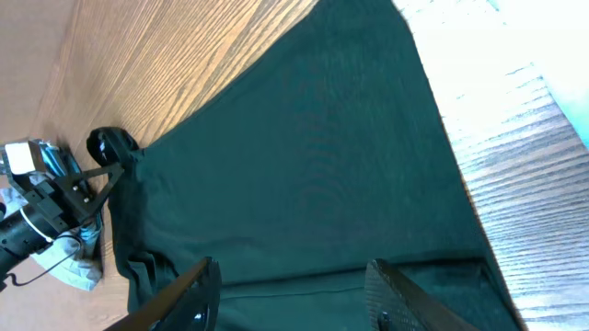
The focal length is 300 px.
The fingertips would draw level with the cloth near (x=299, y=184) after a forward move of 17.6 cm.
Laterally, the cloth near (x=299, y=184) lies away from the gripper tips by 0.6 cm right.
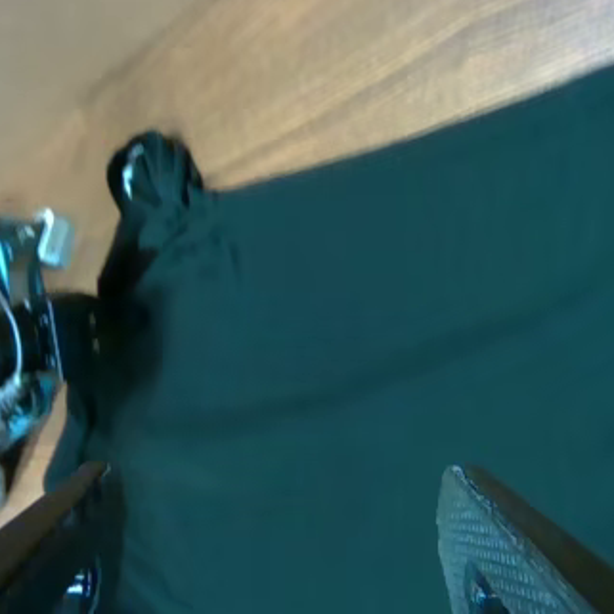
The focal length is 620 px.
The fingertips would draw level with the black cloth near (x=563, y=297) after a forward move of 19.7 cm.
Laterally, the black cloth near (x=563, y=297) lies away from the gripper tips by 13.7 cm right.
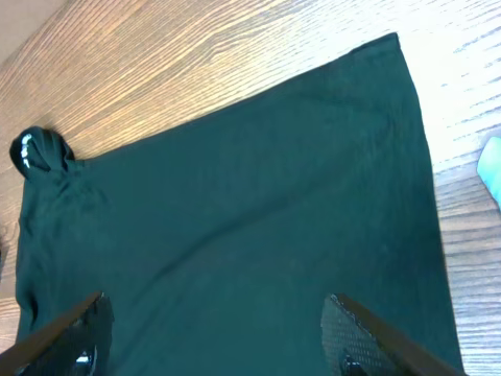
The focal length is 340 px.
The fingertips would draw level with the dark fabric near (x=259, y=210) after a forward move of 22.3 cm.
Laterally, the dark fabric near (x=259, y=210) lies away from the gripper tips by 4.1 cm right.
